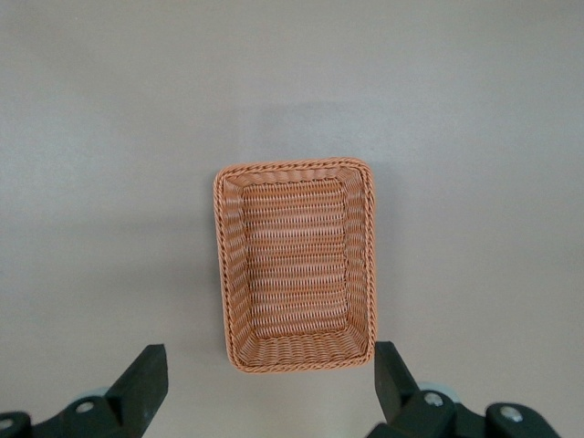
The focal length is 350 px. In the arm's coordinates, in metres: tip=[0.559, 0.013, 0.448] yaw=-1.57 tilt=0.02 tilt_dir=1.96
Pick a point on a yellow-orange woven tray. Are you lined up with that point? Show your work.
Yellow-orange woven tray: at (295, 219)
Spot straight below the gripper: (289, 223)
Gap right in the image ≈ 0.010 m
Gap up in the image ≈ 0.008 m
Image right, in the arm's axes = (cos(yaw), sin(yaw)) = (cos(-1.57), sin(-1.57)) = (0.001, -1.000)
Image up, in the arm's axes = (-sin(yaw), cos(yaw)) = (1.000, 0.001)
Move = gap right × image right + gap up × image up = 0.010 × (0.001, -1.000) + 0.008 × (1.000, 0.001) = (0.008, -0.010) m
Target = tip + move = (0.559, 0.013) + (0.008, -0.010) = (0.567, 0.003) m
Length of the move = √(0.008² + (-0.010)²) = 0.013 m
Lined up (within 0.02 m)? 0.013 < 0.02, so yes
